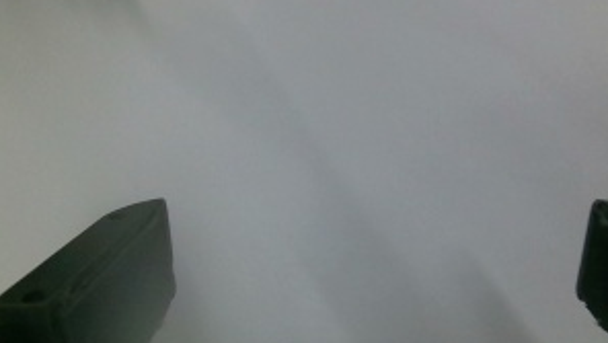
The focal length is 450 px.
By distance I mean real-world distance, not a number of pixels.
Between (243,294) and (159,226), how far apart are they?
0.225 feet

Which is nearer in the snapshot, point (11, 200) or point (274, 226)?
point (274, 226)

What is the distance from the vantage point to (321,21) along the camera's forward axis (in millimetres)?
201

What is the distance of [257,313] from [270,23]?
13.0 centimetres

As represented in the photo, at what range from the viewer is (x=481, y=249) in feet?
0.451

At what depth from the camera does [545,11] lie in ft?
0.590

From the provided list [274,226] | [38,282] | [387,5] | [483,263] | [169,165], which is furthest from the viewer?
[387,5]

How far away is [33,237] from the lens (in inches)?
6.78

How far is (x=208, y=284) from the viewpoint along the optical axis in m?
0.150

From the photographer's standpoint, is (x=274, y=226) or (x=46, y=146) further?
(x=46, y=146)

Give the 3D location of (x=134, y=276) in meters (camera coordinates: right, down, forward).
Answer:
(-0.028, 0.018, 0.076)

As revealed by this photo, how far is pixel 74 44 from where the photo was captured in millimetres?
224

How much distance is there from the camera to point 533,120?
15.7cm

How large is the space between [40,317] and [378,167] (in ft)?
0.394

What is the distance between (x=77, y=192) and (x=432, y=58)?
0.494 ft

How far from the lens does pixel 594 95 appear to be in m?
0.156

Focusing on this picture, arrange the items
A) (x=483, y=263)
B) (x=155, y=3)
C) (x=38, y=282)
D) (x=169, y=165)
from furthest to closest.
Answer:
(x=155, y=3), (x=169, y=165), (x=483, y=263), (x=38, y=282)

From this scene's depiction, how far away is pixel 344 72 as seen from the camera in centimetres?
18.4

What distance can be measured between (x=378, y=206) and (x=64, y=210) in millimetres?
120

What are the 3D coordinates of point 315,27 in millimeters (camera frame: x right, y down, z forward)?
(5, -64, 200)

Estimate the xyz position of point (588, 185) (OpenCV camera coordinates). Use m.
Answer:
(0.094, 0.005, 0.141)

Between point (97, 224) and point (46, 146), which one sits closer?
point (97, 224)

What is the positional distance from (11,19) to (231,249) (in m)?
0.186
